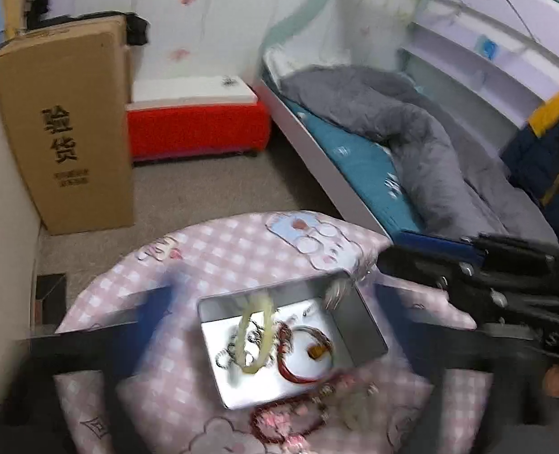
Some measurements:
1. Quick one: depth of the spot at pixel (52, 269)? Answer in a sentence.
By my estimate, the spot at pixel (52, 269) is 86.5 centimeters from the camera.
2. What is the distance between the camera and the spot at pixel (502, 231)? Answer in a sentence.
Measured from the camera, the spot at pixel (502, 231) is 80.6 centimeters away.
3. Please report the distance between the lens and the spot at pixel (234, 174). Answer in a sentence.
The spot at pixel (234, 174) sits 149.4 centimeters from the camera.
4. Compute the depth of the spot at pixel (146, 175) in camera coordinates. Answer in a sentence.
The camera depth at the spot at pixel (146, 175) is 132.6 centimeters.
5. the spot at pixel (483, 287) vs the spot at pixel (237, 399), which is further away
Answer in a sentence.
Comparing the spot at pixel (483, 287) with the spot at pixel (237, 399), the object at greater depth is the spot at pixel (237, 399).
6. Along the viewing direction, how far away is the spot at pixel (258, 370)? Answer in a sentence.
The distance between the lens and the spot at pixel (258, 370) is 23.0 centimeters.
